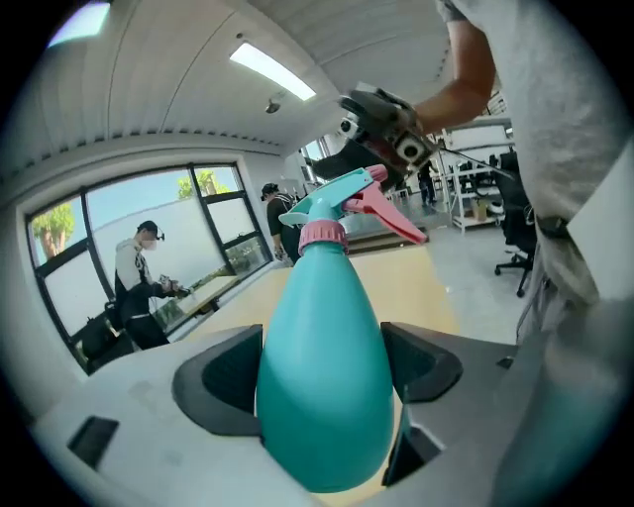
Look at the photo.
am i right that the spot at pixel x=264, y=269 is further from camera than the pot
Can't see any pot.
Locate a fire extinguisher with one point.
No fire extinguisher in this image.
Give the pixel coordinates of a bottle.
x=323, y=375
